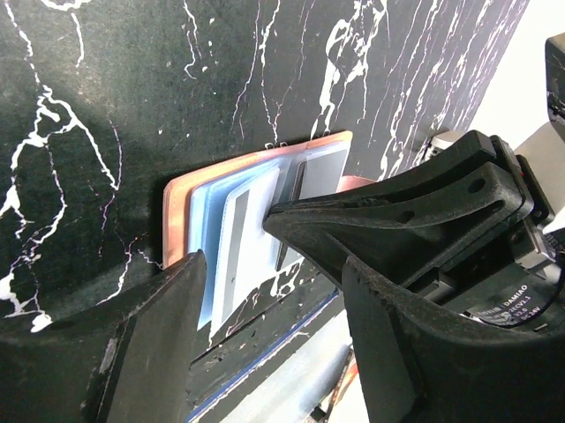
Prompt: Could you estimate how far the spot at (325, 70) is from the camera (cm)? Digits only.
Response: 19.4

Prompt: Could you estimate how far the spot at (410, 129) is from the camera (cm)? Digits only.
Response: 36.4

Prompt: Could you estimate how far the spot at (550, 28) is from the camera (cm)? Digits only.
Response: 54.6

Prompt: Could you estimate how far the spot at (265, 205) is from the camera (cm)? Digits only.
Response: 19.4

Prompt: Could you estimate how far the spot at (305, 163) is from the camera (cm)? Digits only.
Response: 21.1

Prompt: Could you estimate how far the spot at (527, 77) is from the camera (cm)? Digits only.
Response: 58.2

